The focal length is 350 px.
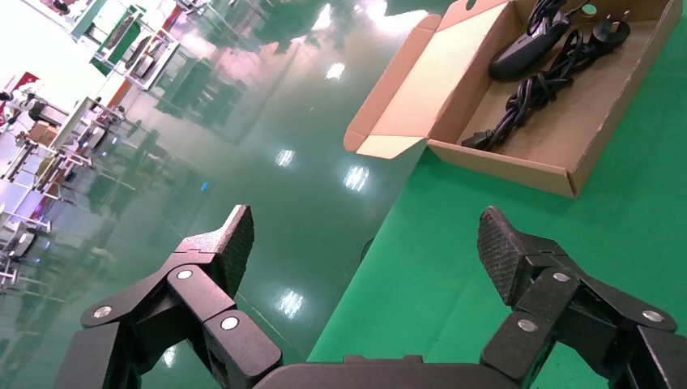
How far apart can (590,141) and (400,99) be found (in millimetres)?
310

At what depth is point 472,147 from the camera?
1.528ft

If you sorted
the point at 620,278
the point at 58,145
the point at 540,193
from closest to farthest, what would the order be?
the point at 620,278
the point at 540,193
the point at 58,145

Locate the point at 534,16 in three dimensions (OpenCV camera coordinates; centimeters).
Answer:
(24.6, -23.6, 45.2)

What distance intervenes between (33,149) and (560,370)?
5881 millimetres

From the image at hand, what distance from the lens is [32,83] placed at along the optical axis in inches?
177.23

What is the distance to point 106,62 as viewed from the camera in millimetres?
4520

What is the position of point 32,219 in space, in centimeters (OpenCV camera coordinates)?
(-435.0, 28.5, 486.0)

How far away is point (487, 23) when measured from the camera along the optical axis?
50.3cm

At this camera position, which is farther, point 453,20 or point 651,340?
point 453,20

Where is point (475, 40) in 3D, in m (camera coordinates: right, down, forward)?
(0.192, -0.232, 0.512)

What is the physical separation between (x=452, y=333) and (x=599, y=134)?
0.26m

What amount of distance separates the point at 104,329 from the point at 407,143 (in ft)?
1.52

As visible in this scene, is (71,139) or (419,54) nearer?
(419,54)

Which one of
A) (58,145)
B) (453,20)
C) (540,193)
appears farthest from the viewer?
(58,145)

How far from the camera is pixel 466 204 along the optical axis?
0.45 metres

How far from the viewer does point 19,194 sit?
457.8cm

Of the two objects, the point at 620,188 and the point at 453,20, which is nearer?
the point at 620,188

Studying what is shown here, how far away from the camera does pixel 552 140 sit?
409 millimetres

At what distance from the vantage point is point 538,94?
43.2 cm

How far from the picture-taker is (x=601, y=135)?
13.95 inches

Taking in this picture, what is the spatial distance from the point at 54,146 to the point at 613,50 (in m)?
5.88

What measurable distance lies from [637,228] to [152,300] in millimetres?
398
